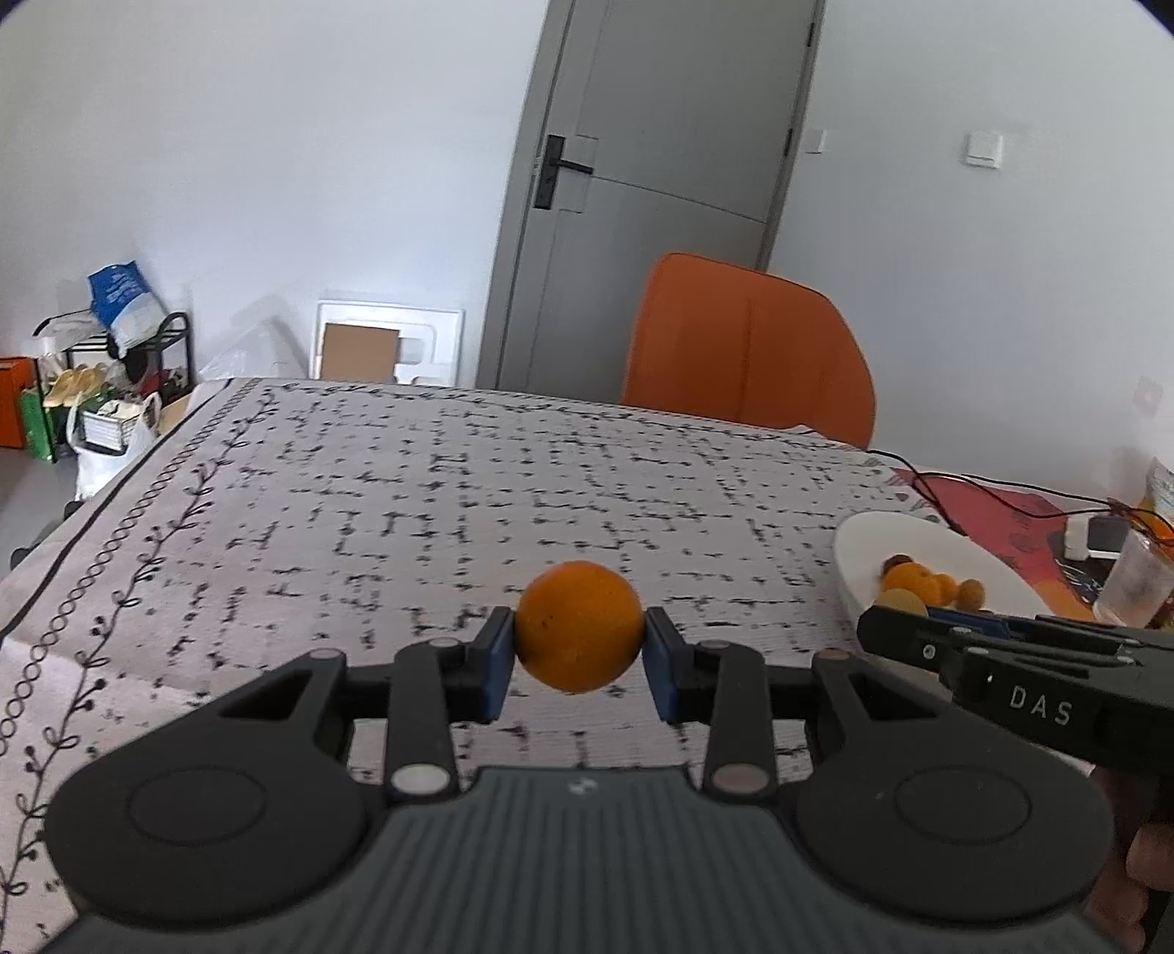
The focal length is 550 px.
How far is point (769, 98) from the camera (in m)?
1.365
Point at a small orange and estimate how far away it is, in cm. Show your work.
Position in the image: (580, 617)
Edge pixels: (579, 561), (579, 692)
Size in the image = 692 - 561 = 131 px
Actual size ≈ 3.4 cm
Depth = focal length × actual size / size in the image = 550 × 3.4 / 131 = 14.3 cm
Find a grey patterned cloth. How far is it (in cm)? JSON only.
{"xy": [365, 521], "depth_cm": 29.2}
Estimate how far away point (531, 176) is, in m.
1.408
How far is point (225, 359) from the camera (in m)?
1.270
